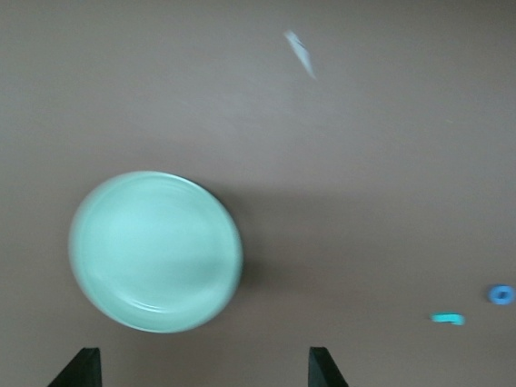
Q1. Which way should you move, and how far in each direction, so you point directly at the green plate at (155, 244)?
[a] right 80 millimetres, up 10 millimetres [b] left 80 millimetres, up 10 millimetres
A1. b

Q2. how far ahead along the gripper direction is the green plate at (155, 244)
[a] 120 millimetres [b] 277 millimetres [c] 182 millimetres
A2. b

